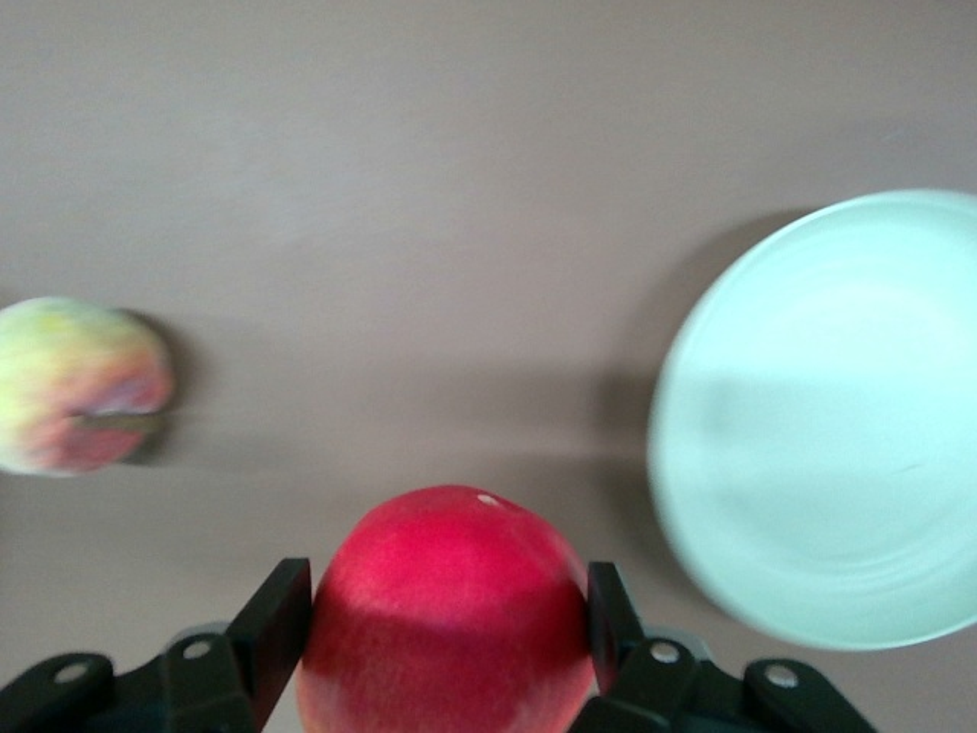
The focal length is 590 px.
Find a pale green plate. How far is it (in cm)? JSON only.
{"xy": [832, 426], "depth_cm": 30.9}
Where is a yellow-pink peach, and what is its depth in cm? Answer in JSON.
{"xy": [78, 387], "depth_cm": 23.8}
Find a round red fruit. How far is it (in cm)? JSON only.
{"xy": [444, 552], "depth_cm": 13.9}
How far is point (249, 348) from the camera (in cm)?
30.3
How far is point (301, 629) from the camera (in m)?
0.14
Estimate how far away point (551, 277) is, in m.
0.30
